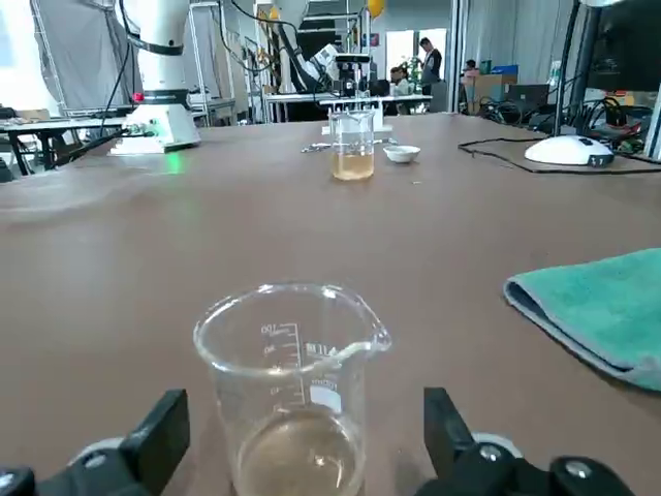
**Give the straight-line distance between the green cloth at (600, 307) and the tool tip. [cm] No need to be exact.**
The green cloth at (600, 307) is 19 cm away.

